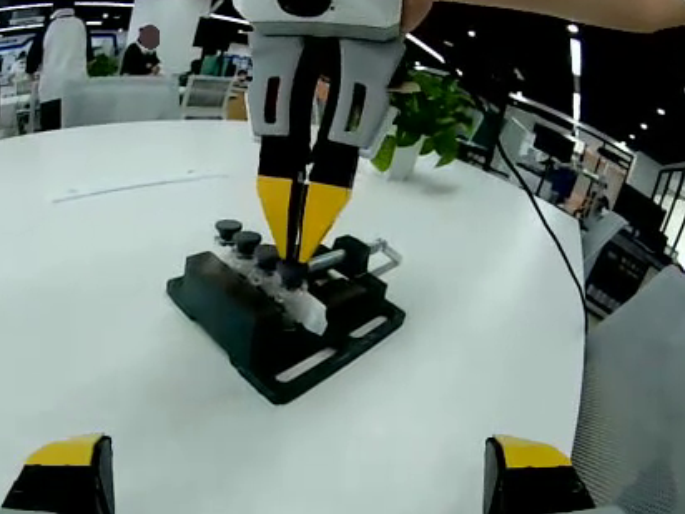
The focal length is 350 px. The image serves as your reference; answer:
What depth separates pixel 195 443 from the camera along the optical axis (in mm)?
145

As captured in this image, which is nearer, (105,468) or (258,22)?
(105,468)

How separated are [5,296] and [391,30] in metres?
0.31

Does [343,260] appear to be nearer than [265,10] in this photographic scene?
No

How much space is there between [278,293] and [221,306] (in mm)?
35

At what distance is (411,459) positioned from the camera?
0.17 m

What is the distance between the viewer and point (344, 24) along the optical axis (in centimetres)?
14.0

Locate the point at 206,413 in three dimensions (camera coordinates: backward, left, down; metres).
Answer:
(-0.164, 0.071, 0.083)

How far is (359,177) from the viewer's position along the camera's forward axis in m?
0.76

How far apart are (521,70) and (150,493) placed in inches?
233.59

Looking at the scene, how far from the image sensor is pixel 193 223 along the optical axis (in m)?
0.36

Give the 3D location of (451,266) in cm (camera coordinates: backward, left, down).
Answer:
(-43.8, -14.0, 1.1)

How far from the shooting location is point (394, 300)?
1.071 feet

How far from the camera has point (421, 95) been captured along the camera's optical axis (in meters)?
0.71

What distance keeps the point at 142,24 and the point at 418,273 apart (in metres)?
5.33

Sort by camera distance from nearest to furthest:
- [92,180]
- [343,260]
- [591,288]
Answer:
[343,260] → [92,180] → [591,288]

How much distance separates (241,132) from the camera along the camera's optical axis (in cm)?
98.6

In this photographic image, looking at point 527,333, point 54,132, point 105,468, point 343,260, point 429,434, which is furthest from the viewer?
point 54,132

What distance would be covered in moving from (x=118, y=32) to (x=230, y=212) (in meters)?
5.95

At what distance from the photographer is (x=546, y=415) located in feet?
0.76

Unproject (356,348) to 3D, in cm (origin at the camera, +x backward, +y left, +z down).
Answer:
(-24.1, -1.1, 6.3)

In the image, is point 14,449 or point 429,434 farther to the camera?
point 429,434

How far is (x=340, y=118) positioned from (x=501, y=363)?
0.24 m
